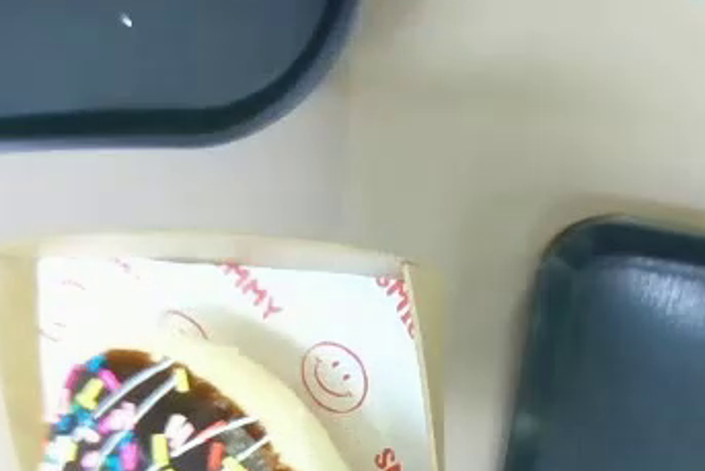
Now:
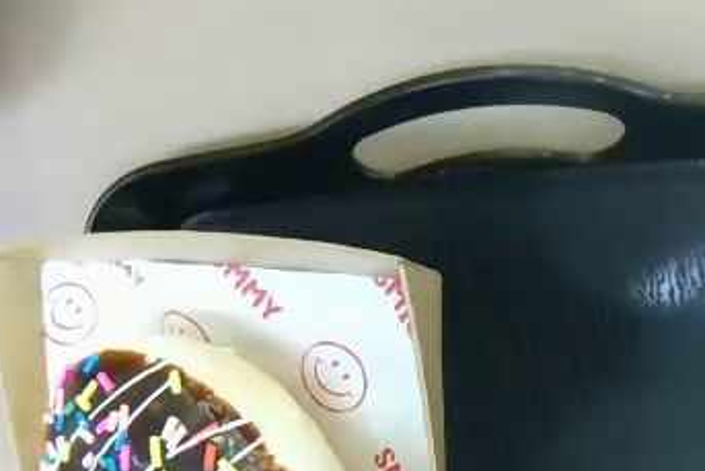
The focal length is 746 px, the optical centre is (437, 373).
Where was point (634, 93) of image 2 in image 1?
out of view
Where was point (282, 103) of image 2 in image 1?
[700, 196]
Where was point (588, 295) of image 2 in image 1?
out of view
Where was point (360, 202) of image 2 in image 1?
out of view
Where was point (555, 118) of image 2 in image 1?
out of view
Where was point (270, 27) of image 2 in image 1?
out of view
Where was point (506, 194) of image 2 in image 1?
out of view
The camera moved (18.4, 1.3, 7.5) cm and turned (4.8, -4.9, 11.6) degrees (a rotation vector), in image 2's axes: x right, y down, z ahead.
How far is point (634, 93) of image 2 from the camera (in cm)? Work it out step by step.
Same point in image 1: out of view, so can't triangulate
Depth by eye ≈ 19.7 cm
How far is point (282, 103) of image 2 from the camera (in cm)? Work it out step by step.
Same point in image 1: (700, 196)
Lens distortion: too large to triangulate
Depth by eye ≈ 24.1 cm
